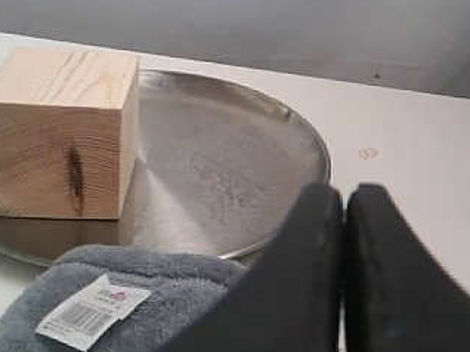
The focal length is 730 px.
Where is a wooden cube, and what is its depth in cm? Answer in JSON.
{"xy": [58, 111], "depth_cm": 43.2}
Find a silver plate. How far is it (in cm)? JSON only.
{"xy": [228, 156], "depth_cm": 55.6}
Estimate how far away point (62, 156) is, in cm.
44.3
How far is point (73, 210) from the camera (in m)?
0.459
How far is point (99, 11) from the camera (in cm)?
103.0
